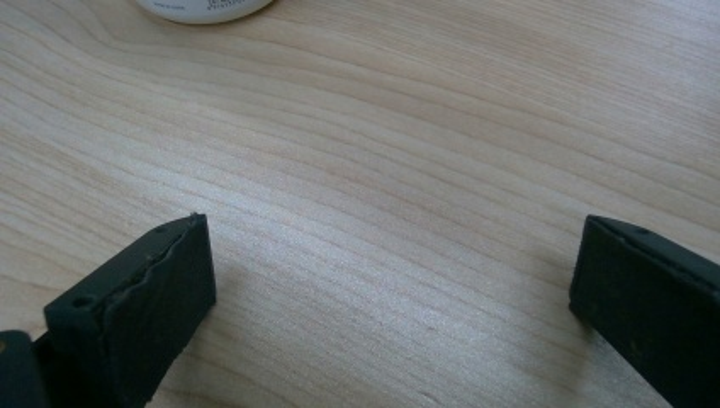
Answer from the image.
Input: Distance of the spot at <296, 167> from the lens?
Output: About 11.2 cm from the camera.
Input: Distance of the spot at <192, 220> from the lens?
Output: About 7.5 cm from the camera.
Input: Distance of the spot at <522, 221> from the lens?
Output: About 10.3 cm from the camera.
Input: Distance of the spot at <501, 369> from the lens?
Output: About 8.6 cm from the camera.
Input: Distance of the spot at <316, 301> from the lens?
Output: About 9.4 cm from the camera.
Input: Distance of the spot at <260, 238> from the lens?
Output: About 10.1 cm from the camera.
